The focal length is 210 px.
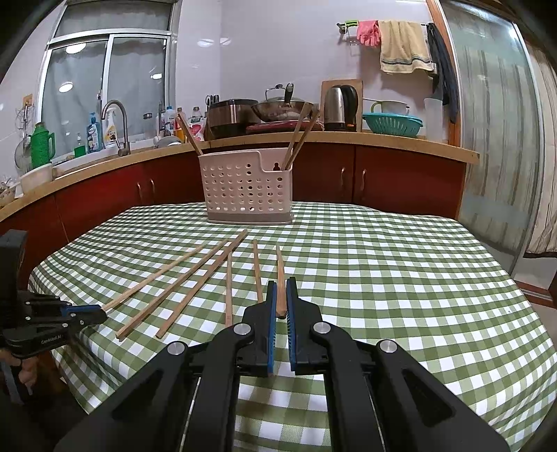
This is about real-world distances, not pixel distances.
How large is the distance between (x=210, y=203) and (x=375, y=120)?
79.0 centimetres

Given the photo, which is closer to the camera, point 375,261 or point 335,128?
point 375,261

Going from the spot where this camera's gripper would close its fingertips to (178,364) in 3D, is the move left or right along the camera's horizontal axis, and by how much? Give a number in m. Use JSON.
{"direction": "left", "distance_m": 0.037}

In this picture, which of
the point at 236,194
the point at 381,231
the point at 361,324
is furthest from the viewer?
the point at 236,194

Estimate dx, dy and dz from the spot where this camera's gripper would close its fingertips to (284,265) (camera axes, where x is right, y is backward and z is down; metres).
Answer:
(0.004, -0.160, 0.006)

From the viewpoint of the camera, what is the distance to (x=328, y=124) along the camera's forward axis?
82.3cm

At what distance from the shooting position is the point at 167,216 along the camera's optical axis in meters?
0.501

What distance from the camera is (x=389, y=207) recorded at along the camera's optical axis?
0.623m

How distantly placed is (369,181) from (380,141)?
137mm

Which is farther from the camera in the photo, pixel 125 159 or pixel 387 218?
pixel 125 159

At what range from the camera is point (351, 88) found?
0.679 m

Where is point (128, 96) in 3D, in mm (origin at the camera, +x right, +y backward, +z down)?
(-1126, -1026, -1020)

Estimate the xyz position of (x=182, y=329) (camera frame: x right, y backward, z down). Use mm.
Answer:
(-99, -184, 96)

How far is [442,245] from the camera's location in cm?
30.8

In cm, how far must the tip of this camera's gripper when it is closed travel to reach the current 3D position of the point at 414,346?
14.1

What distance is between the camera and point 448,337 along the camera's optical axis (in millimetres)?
145

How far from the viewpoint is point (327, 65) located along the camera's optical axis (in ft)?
3.198

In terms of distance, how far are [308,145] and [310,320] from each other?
71.1 centimetres

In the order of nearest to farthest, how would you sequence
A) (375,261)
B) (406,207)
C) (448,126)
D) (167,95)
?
(375,261)
(406,207)
(448,126)
(167,95)

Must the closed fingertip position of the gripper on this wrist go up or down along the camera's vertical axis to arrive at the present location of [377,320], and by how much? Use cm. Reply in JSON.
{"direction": "down", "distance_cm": 5.0}

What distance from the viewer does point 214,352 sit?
0.066 m

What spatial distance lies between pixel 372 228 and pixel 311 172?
415mm

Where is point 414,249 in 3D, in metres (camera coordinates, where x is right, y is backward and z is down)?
(0.224, -0.306, 0.025)

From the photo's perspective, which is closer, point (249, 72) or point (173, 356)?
point (173, 356)

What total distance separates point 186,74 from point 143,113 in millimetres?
445

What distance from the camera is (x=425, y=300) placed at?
0.653ft

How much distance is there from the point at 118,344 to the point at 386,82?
1393mm
